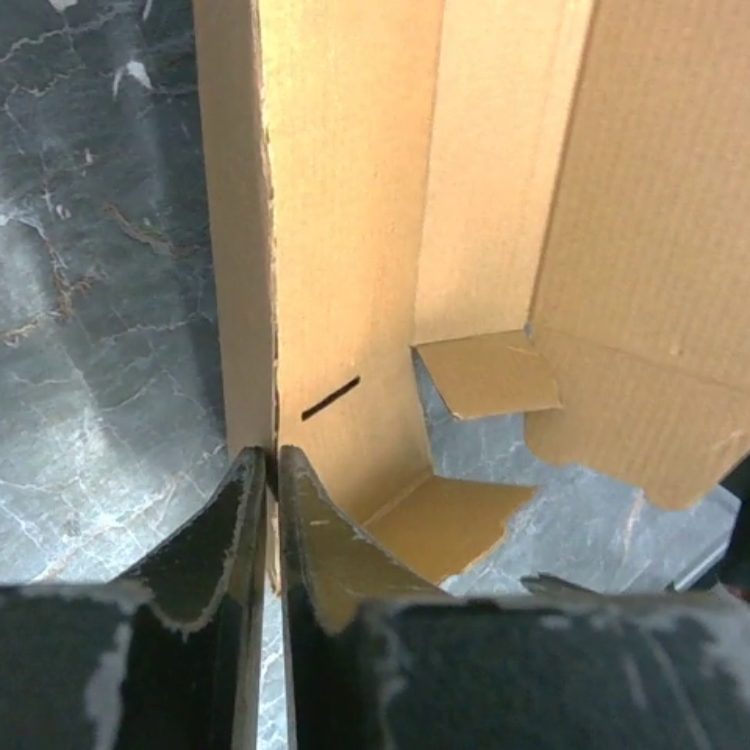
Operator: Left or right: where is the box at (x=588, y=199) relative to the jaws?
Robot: right
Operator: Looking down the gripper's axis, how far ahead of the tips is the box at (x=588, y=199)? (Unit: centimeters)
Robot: 11.5
